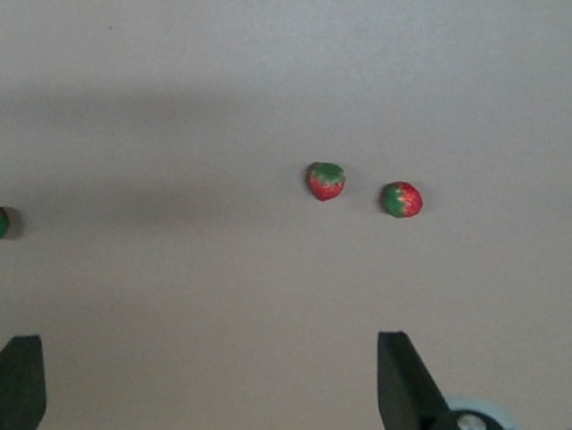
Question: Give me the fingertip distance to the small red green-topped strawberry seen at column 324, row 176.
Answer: Approximately 35.2 centimeters.

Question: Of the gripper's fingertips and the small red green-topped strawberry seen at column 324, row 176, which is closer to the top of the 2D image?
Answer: The small red green-topped strawberry seen at column 324, row 176.

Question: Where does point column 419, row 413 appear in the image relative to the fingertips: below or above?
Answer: Below.

